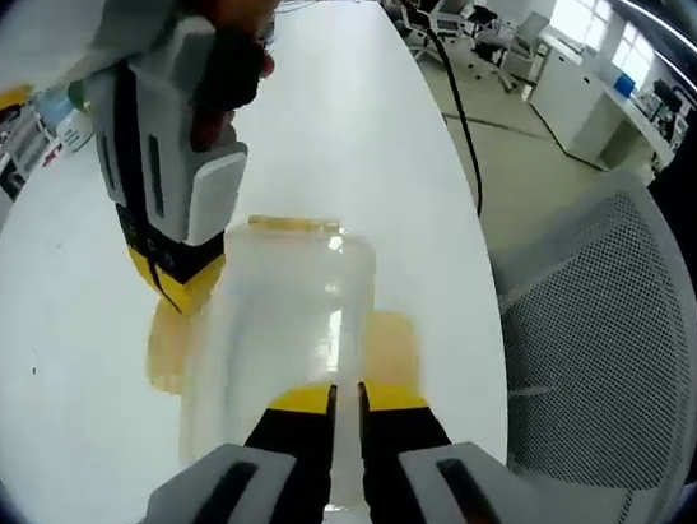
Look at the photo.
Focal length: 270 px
Prompt: Between the white table at pixel <340, 101> and the spot at pixel <515, 69>, what's the distance?
Response: Approx. 304.5 centimeters

Prompt: Estimate how far from the lens the white table at pixel <340, 101> is.
Response: Approx. 37.2 centimeters

Prompt: Estimate depth: the spot at pixel <515, 69>.
Response: Approx. 196.1 centimeters

Prompt: What is the distance between the camera and the spot at pixel <398, 230>?
Response: Approx. 26.2 centimeters

Prompt: Tell me the distance between the camera and the spot at pixel <347, 203>.
Response: Approx. 27.7 centimeters

Prompt: For this image, is the camera closer to the spot at pixel <345, 28> or not, when compared with the spot at pixel <385, 281>? (Y/N)
Response: N

Prompt: Find the depth of the spot at pixel <491, 231>.
Response: Approx. 123.1 centimeters

Prompt: Compute the depth of the spot at pixel <449, 300> in camera coordinates.
Response: Approx. 22.9 centimeters

